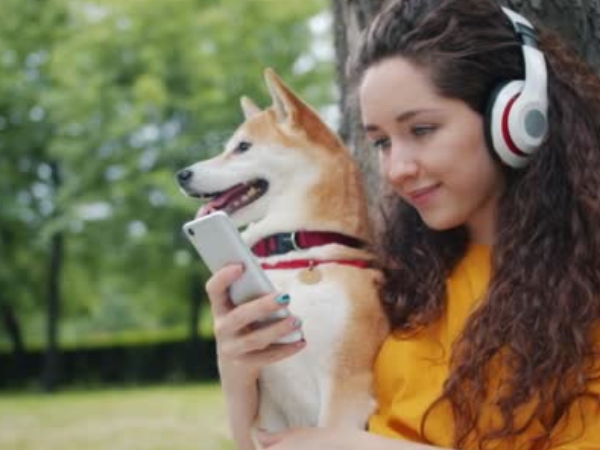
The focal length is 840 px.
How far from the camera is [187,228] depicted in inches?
64.7

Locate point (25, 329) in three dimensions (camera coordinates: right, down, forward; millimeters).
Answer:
(-9584, 3626, 29382)

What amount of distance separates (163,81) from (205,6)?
2.14 m

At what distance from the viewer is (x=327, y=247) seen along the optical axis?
1934mm

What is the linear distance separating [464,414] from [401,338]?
243 mm

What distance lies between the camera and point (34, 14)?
796 inches

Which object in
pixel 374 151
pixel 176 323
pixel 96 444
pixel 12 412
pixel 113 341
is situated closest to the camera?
pixel 374 151

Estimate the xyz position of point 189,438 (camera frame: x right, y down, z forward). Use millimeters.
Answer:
(-1243, 2392, 9466)

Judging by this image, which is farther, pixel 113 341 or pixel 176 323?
pixel 176 323

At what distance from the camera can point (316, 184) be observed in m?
2.00

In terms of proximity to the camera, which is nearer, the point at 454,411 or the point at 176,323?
the point at 454,411

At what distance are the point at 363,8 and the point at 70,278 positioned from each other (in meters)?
25.2

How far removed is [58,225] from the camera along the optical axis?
18639 mm

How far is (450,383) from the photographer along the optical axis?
1688 mm

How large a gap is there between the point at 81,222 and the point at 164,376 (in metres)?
4.96

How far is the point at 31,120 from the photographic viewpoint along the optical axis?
2020cm

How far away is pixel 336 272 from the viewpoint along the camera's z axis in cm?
189

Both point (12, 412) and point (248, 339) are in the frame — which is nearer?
point (248, 339)

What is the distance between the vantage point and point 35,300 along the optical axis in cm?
2387

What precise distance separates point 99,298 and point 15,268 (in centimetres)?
1032

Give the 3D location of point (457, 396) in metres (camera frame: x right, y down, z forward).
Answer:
(0.31, 0.34, 1.69)

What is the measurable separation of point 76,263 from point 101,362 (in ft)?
9.68

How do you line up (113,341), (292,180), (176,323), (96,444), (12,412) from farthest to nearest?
(176,323), (113,341), (12,412), (96,444), (292,180)
